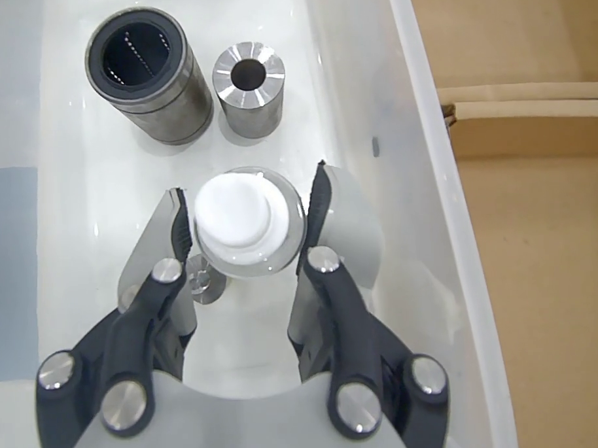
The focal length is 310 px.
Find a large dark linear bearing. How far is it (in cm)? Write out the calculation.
Pixel: (142, 65)
Edge pixels: (117, 13), (177, 144)
Size in pixels = sqrt((177 - 117)^2 + (144 - 13)^2) = 144 px
Physical size: about 7.8 cm
Distance = focal length * physical size / size in pixels = 310 * 7.8 / 144 = 16.8 cm
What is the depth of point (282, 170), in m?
0.21
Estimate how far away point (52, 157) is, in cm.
21.8
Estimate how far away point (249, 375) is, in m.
0.19
